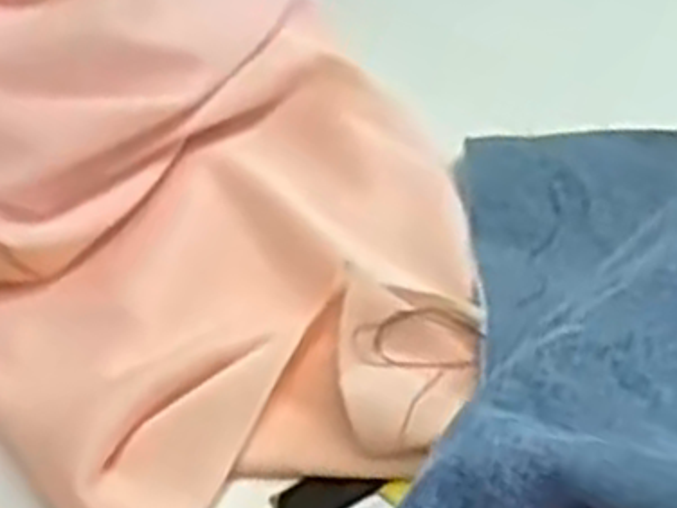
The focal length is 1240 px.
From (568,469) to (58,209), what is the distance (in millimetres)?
209

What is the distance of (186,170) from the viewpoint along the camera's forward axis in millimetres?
414

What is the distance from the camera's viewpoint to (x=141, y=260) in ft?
1.295

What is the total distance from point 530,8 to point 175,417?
0.516 metres

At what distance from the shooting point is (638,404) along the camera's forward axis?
26.1cm

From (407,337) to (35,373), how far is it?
11.1cm

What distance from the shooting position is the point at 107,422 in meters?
0.356

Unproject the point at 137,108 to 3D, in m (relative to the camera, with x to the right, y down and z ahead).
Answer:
(-0.064, -0.046, 0.389)

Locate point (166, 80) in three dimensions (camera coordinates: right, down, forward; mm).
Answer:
(-56, -56, 396)

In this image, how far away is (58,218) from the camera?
15.32 inches

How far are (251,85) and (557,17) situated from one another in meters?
0.428

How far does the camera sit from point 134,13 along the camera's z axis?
0.397 metres

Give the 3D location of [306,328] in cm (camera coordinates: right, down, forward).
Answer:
(-0.9, 2.2, 36.3)

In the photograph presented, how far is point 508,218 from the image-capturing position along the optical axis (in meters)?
0.427

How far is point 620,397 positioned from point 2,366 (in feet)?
0.636

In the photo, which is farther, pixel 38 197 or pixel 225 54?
pixel 225 54

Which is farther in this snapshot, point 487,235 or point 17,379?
point 487,235

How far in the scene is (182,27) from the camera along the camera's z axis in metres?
0.410

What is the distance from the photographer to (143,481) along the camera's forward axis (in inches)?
13.74

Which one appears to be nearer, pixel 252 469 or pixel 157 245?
pixel 252 469

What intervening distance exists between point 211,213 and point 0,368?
8.3 cm
